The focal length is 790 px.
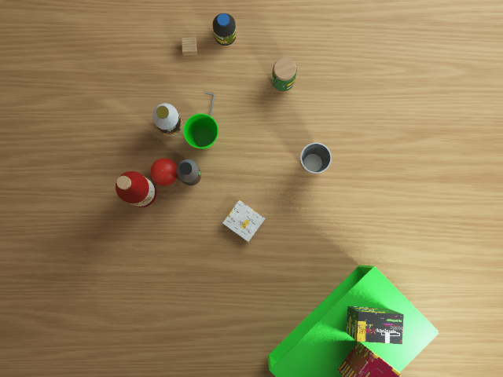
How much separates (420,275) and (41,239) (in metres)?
0.99

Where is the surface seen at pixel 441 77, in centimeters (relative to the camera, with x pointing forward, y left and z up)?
(210.3, -50.4, 29.6)

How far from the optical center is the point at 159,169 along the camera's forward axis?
201.8 cm

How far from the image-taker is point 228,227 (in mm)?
2044

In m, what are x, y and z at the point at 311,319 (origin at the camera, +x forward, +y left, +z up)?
(2.043, -0.155, -0.338)

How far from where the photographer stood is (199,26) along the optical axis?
211.6 cm

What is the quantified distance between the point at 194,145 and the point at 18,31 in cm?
58.7

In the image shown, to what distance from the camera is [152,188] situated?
6.513 feet

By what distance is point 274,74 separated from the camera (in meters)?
1.98

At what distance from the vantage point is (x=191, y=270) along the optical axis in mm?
2061

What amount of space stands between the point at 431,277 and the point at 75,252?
930mm

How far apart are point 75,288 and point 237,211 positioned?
46.7 centimetres

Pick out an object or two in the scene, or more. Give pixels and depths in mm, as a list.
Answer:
- bottle (189, 172): 1914 mm
- cup (316, 158): 2081 mm

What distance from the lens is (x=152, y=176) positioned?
80.07 inches

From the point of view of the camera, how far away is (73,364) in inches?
80.36
